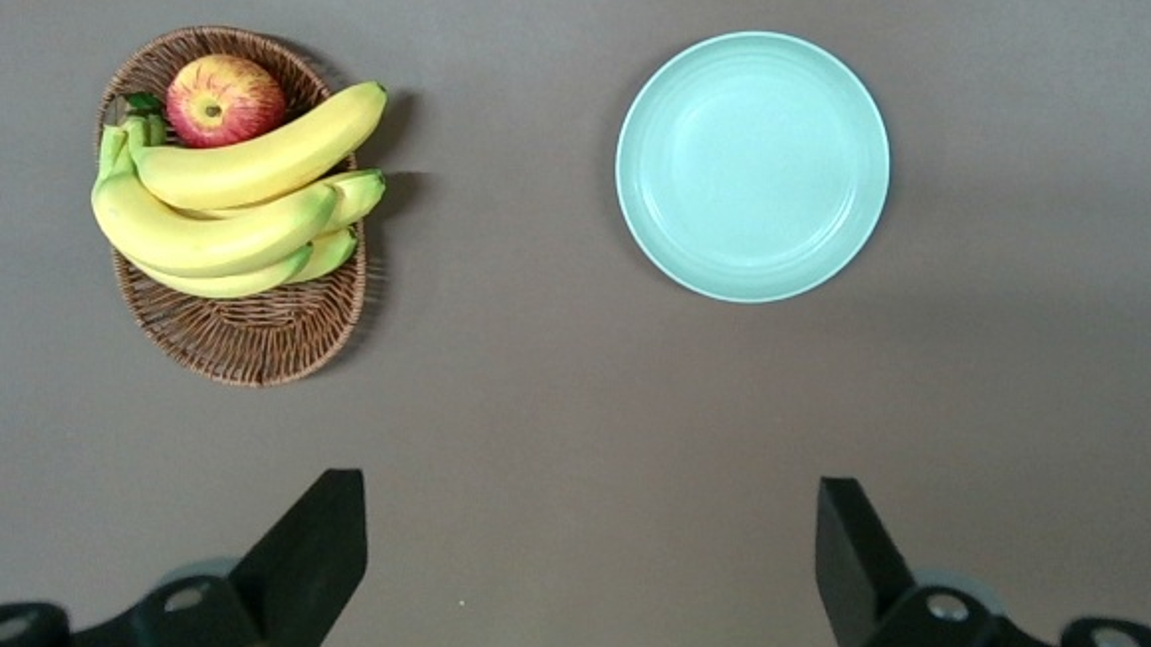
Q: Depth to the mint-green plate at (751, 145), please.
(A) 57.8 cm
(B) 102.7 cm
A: A
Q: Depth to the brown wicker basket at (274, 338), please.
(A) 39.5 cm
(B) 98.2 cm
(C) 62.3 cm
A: C
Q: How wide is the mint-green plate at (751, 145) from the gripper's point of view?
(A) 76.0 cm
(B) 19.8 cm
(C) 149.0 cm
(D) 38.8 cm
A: B
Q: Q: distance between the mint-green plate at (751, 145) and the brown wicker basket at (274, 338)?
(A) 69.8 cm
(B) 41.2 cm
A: B
